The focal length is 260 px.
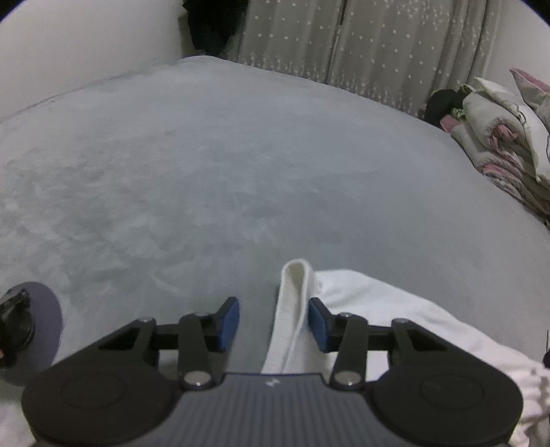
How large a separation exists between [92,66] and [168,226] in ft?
5.80

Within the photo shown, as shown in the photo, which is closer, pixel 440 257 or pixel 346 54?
pixel 440 257

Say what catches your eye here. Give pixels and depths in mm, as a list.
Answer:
- grey bed [240,172]: 296 mm
- starred curtain [360,45]: 1608 mm
- white garment [372,299]: 177 mm

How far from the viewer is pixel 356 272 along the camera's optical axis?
0.630ft

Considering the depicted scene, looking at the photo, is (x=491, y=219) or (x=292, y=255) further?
(x=491, y=219)

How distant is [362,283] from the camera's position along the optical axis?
185 mm

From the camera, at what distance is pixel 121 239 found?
7.40 inches

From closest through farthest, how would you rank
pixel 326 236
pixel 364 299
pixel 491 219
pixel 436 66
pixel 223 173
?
pixel 364 299
pixel 326 236
pixel 223 173
pixel 491 219
pixel 436 66

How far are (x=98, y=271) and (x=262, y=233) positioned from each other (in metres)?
0.14

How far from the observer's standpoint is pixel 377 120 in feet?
2.37

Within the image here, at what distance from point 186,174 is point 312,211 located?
0.15 meters

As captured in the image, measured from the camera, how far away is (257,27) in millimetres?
1719

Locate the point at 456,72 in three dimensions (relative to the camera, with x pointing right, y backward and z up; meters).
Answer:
(1.579, -1.425, 1.458)

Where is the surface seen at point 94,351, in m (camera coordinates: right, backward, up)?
(-0.057, -0.061, -0.035)

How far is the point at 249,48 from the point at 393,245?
95.59 inches

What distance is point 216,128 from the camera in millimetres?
388

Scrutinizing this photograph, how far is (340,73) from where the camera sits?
71.86 inches

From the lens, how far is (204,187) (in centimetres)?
26.0
